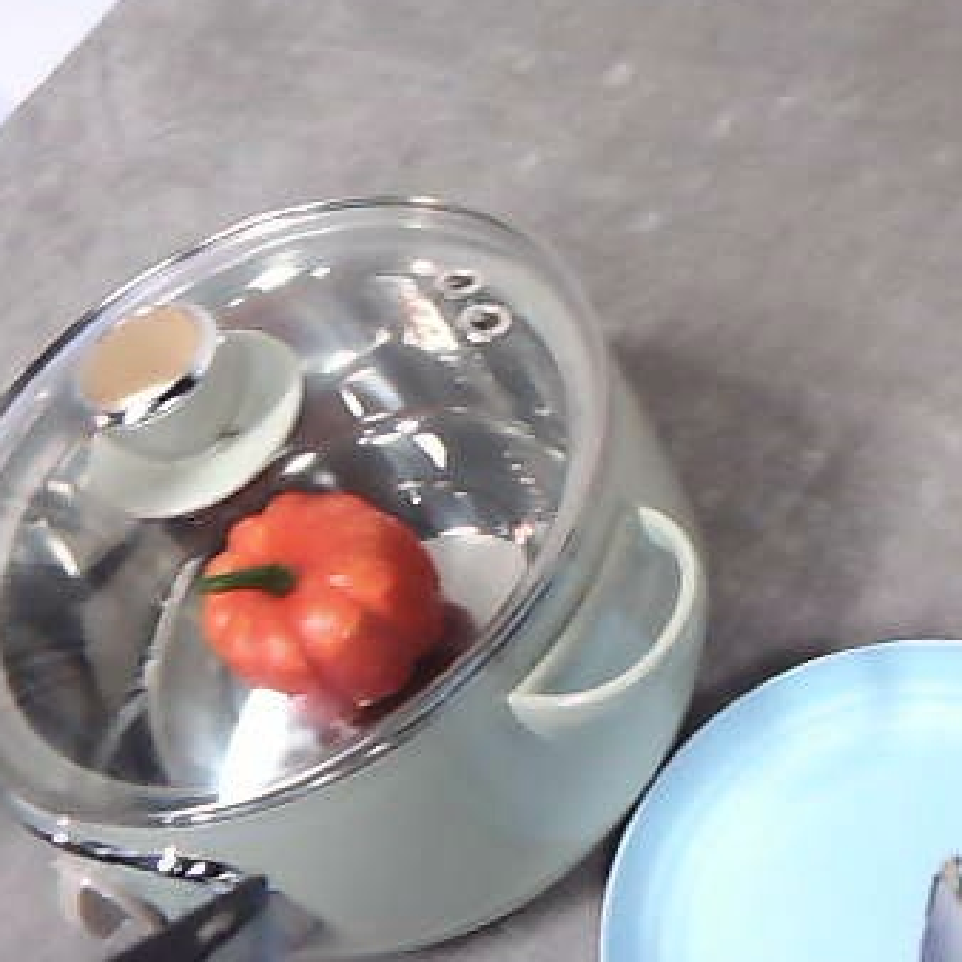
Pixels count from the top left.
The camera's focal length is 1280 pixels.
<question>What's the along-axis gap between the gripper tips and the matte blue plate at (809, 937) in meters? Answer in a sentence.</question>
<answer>In the pointing direction, the distance still to close between the jaws and the matte blue plate at (809, 937) is 0.242 meters.</answer>
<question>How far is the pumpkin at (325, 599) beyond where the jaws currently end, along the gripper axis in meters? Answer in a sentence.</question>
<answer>Ignoring sideways offset, the pumpkin at (325, 599) is ahead of the fingertips along the gripper's axis by 0.276 meters.</answer>
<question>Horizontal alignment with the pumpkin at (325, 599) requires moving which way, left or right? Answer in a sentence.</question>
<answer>The lateral correction needed for the pumpkin at (325, 599) is to the left.</answer>
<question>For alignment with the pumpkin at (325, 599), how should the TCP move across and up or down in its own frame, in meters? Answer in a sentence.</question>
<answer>To center the pumpkin at (325, 599) on the tool axis, the gripper moves 0.088 meters left and 0.058 meters down.</answer>
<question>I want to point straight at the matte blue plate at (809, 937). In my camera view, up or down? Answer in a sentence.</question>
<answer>In the camera picture, the jaws need to travel toward the matte blue plate at (809, 937) by going down.</answer>
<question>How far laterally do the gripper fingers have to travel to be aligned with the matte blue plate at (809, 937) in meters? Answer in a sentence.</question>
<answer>The left/right displacement of the matte blue plate at (809, 937) relative to the tool tip is 0.068 meters right.</answer>
